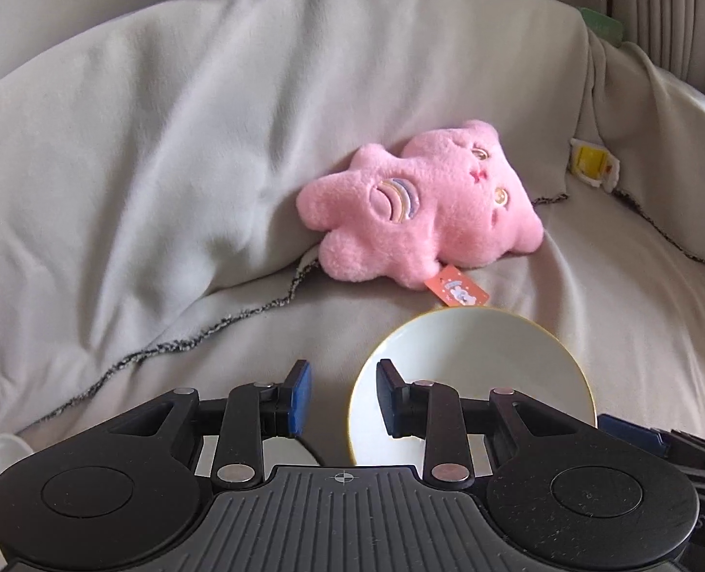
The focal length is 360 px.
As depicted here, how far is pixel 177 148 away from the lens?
236mm

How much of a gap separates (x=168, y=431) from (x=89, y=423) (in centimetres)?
26.9

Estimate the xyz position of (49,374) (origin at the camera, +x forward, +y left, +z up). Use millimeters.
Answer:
(256, 296, -88)

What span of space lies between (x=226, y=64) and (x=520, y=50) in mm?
371

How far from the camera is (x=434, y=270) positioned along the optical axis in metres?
0.325

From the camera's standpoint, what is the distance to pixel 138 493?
0.160 ft

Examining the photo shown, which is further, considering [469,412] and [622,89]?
[622,89]

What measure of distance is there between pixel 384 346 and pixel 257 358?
0.123m

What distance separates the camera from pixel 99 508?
42mm

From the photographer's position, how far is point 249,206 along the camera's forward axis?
29.3cm

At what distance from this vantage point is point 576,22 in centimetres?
38.3

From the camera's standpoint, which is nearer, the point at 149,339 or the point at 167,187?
the point at 167,187

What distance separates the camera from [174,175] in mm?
245

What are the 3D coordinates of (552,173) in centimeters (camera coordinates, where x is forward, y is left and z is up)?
(44.8, -28.9, 16.0)

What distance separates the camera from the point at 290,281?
1.116 ft

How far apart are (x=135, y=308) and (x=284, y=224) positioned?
0.157m

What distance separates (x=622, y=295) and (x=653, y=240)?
6.43 inches

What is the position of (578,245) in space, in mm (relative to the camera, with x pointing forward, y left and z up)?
(365, -265, 46)

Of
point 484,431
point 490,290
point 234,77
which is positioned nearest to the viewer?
point 484,431

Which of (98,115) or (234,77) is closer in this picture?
(98,115)

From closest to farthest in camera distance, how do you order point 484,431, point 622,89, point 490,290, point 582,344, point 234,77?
point 484,431 → point 234,77 → point 582,344 → point 490,290 → point 622,89

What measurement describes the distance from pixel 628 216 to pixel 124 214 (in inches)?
23.98

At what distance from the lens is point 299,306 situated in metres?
0.324
